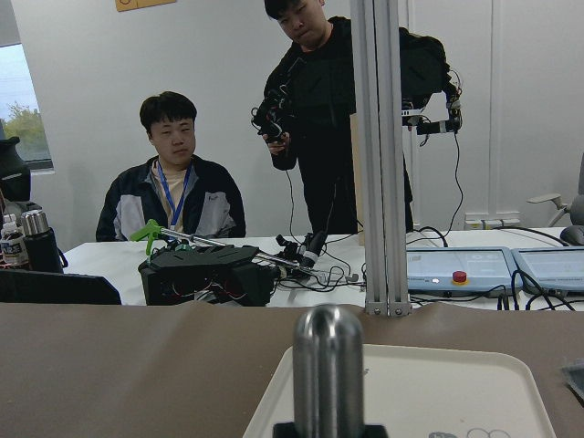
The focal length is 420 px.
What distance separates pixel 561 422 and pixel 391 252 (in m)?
0.292

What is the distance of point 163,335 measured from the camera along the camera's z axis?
0.694 metres

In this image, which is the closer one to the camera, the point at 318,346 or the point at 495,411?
the point at 318,346

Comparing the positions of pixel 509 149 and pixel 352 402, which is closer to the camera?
pixel 352 402

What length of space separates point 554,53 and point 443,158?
771mm

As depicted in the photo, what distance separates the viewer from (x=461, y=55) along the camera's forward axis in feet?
7.611

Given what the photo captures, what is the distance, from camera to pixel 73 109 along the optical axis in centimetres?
285.4

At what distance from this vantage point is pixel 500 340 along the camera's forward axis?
580 mm

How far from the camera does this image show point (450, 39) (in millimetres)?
2310

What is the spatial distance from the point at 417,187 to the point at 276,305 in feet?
5.938

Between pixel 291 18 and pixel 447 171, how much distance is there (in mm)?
1545

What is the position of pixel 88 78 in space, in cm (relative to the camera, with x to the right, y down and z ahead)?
(-134.6, -91.8, 276.7)

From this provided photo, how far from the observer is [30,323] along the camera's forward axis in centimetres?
79.1

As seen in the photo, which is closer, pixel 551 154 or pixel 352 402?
pixel 352 402

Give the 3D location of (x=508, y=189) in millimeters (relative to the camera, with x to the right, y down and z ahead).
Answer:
(1257, -165, 2459)

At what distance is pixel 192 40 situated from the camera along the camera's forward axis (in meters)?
2.574

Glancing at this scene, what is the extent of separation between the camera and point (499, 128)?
2382 millimetres

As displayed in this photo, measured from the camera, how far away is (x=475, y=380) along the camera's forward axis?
0.508 metres

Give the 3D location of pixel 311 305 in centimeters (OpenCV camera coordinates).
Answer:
(4.2, 19.8, 95.2)

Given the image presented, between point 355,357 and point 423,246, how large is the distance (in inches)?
45.63

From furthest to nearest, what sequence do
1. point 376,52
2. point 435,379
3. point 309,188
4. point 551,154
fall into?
point 551,154
point 309,188
point 376,52
point 435,379

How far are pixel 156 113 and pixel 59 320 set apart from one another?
3.014 ft

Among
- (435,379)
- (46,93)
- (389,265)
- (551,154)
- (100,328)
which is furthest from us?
(46,93)
